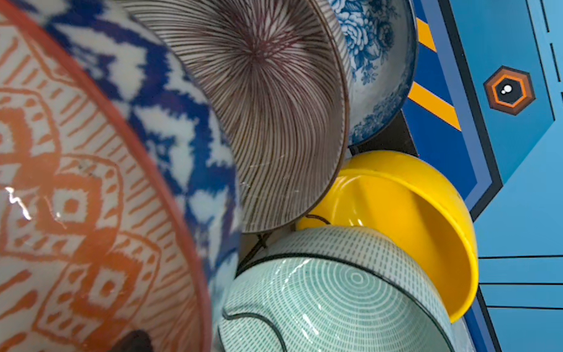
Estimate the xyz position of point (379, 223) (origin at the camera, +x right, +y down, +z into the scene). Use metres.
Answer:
(0.066, 0.029, 0.275)

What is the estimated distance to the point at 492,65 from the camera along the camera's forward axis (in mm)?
343

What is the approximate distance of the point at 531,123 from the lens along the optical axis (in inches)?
13.73

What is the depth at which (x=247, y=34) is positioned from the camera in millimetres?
193

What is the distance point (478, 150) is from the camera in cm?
39.5

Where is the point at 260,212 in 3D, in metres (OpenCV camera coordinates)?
(-0.007, 0.014, 0.188)

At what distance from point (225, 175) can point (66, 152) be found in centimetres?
7.2

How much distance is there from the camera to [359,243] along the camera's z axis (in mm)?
192

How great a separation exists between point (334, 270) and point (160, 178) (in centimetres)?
17.0

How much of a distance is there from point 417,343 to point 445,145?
0.249 meters

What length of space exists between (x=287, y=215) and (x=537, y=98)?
0.944 feet

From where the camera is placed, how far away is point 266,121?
0.654 ft

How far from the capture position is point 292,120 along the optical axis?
7.48 inches

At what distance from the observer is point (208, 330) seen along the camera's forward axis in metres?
0.102

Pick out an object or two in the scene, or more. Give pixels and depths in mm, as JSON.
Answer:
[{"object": "striped bowl", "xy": [232, 46], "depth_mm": 198}, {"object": "blue flowered bowl", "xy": [358, 15], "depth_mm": 224}, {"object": "pale green bowl", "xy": [346, 336], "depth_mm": 247}]

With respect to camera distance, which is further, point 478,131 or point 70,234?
point 478,131

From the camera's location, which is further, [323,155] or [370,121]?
[370,121]

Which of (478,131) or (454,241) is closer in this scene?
(454,241)
